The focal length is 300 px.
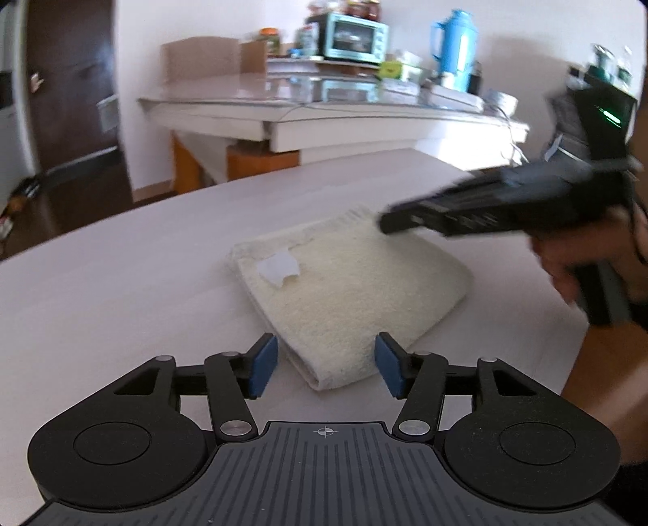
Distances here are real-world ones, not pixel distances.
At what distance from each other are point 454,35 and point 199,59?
1223 millimetres

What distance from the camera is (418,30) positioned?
137.9cm

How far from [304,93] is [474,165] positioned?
1.780ft

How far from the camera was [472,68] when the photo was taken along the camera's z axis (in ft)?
2.324

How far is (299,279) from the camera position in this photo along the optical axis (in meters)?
0.206

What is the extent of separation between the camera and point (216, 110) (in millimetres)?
349

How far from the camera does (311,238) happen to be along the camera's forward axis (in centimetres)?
24.3

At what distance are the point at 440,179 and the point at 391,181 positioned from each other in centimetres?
9.0

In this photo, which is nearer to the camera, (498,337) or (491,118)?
(498,337)

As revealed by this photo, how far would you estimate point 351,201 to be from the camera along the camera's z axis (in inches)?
13.07

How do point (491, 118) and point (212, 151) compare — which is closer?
point (212, 151)

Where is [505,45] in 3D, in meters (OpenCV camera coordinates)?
(0.906, -1.115, 1.016)

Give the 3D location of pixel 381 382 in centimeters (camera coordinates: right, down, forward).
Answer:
(3.2, 6.5, 16.1)

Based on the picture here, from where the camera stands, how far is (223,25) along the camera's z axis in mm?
1268

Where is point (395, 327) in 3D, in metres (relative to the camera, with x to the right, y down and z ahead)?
(0.043, 0.037, 0.182)

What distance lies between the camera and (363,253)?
0.233m

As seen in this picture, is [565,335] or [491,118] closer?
[565,335]

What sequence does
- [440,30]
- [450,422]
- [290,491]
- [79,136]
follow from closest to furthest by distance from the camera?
[290,491] → [450,422] → [440,30] → [79,136]

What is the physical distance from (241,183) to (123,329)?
0.780 ft

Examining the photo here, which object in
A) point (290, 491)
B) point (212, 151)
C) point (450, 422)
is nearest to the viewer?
point (290, 491)

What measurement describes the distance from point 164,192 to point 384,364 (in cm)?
198.3

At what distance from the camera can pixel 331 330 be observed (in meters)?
0.175

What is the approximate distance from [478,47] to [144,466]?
182.9 cm
